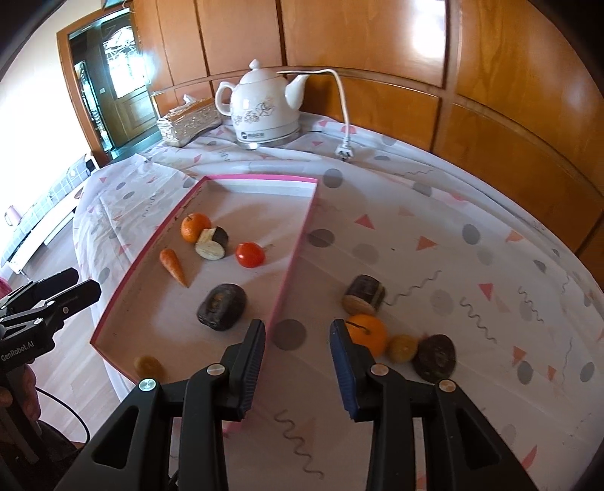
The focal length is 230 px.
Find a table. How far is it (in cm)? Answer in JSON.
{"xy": [491, 264], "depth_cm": 23.4}
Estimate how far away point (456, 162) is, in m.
0.331
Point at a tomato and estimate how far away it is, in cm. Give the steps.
Position in the image: (250, 255)
Opposite edges: (235, 258), (264, 251)
Span in pixels = √((264 - 235)² + (258 - 251)²) = 30 px
True span ≈ 3.1 cm
Depth = focal length × true span / span in pixels = 230 × 3.1 / 30 = 23.8 cm
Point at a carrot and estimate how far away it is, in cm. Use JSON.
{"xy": [174, 266], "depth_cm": 24.1}
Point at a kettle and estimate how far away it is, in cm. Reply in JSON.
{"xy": [264, 110], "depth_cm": 38.1}
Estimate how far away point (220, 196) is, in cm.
33.9
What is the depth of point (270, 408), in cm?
16.4
